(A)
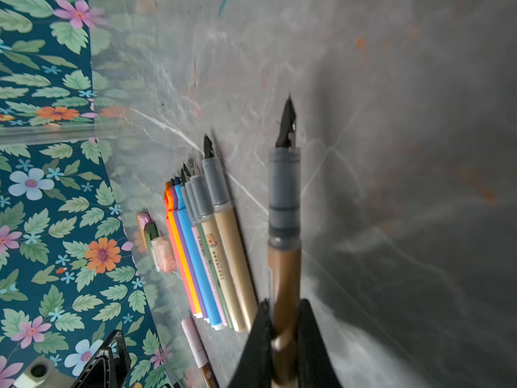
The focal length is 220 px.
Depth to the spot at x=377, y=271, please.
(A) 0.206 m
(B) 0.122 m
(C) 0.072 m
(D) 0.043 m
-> C
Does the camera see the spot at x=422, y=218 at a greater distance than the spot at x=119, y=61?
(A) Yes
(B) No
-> B
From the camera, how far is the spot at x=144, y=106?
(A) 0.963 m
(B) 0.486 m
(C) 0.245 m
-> C
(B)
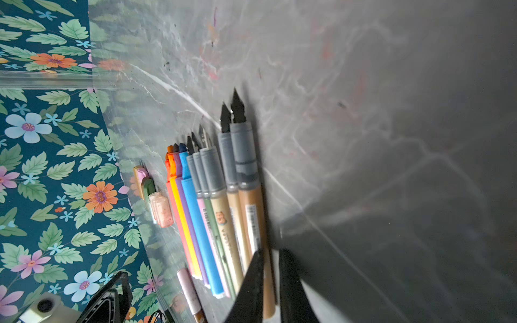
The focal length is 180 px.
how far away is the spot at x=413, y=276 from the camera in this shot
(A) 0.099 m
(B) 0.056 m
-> B
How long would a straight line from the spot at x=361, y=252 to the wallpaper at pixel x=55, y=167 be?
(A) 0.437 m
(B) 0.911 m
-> B
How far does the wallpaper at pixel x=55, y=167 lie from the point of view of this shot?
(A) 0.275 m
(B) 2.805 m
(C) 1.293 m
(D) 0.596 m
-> D
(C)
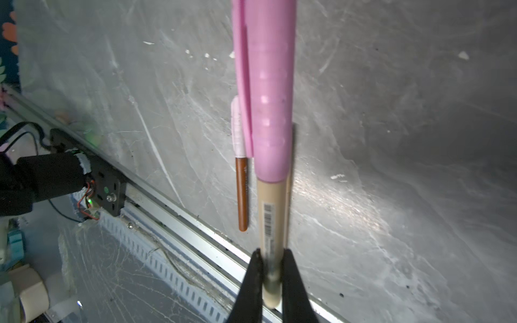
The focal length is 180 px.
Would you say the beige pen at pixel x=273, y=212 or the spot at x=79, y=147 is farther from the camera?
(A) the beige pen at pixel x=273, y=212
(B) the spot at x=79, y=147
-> B
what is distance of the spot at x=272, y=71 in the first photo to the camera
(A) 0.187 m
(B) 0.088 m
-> B
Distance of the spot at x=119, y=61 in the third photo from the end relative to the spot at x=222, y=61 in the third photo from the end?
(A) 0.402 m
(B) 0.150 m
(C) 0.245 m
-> C
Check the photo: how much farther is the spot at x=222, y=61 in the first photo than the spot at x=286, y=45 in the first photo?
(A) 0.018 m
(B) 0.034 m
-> B
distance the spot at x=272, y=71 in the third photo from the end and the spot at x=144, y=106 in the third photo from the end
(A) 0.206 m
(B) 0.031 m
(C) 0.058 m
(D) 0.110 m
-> A
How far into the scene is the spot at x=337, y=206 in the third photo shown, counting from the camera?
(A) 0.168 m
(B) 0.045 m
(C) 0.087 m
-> A
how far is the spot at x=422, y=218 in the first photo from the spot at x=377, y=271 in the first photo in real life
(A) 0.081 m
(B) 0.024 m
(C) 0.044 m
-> B
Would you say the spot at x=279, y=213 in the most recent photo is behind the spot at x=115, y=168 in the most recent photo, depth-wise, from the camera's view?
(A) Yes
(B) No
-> B
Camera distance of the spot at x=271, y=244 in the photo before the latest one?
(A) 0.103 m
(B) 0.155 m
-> A
